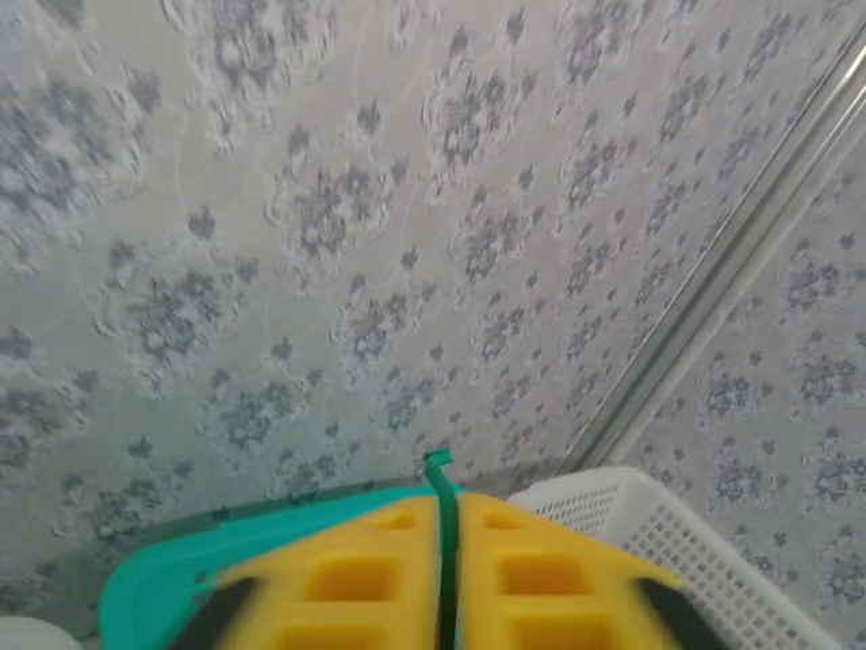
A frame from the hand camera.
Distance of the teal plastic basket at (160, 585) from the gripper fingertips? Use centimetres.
24.8 centimetres
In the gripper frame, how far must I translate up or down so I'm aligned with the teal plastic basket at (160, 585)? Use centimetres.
16.4 centimetres down
